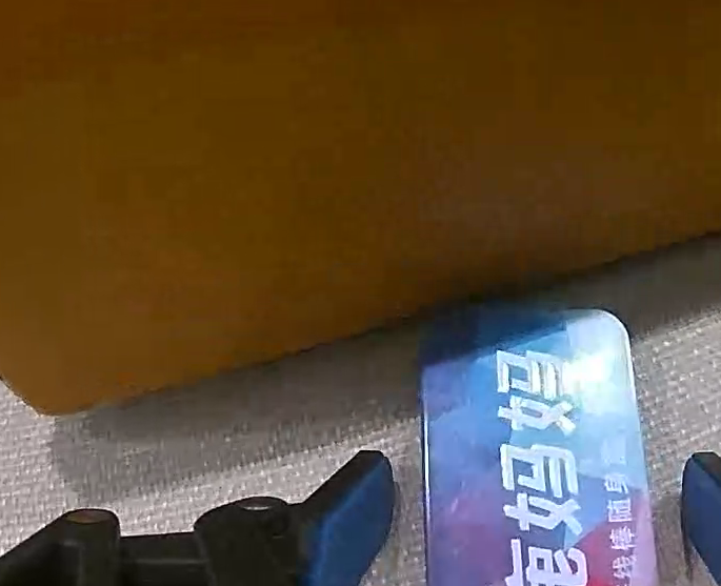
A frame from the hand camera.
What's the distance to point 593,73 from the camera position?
Around 12 centimetres.
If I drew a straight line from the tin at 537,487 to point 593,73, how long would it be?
It comes to 7 centimetres.
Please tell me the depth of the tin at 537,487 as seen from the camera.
13 centimetres, roughly.
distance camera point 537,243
About 15 centimetres from the camera.
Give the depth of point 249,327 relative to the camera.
Around 15 centimetres.
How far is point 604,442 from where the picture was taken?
Point 604,442 sits about 14 centimetres away.
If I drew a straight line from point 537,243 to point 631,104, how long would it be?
~4 centimetres
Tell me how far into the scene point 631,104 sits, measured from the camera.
The camera is 13 centimetres from point 631,104.
